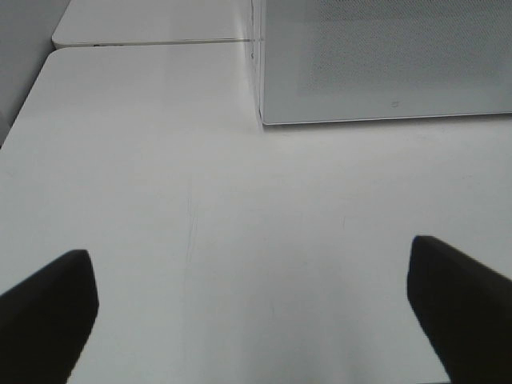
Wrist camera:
**Please report the left/right offset of the microwave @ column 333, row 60 from the gripper. Measure in cm.**
My estimate is 9 centimeters right.

**How far into the scene is the microwave, counting from the camera? Measure in cm.**
It's about 45 centimeters away.

**How much should the hand move up or down, in its own frame, to line up with the microwave? Measure in cm.**
3 centimeters up in the tool frame.

